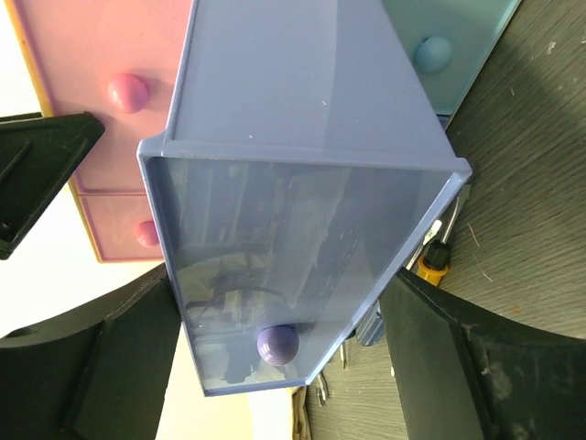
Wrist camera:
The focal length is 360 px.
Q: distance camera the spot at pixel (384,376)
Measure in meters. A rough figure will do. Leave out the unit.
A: 0.33
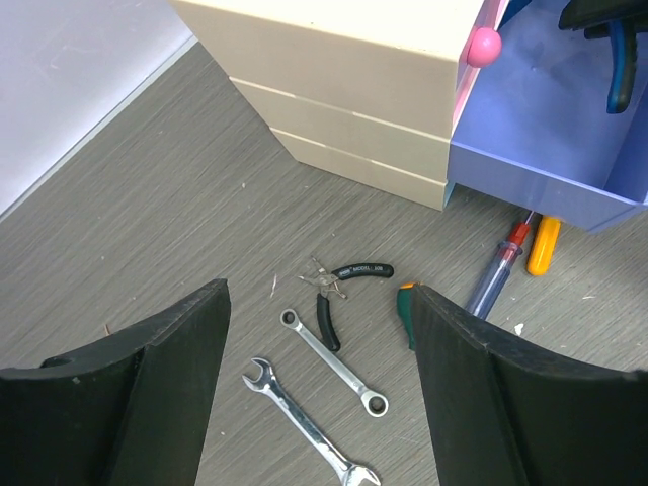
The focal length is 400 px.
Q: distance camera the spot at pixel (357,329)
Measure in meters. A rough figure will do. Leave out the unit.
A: 0.39
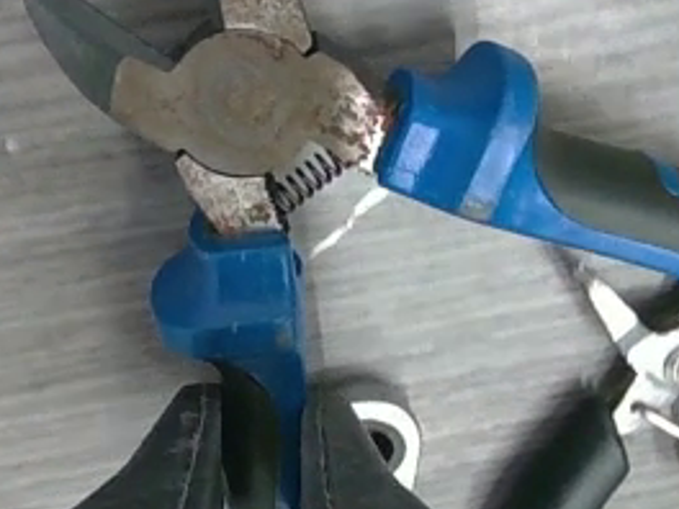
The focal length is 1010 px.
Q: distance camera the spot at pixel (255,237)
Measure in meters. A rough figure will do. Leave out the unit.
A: 0.13
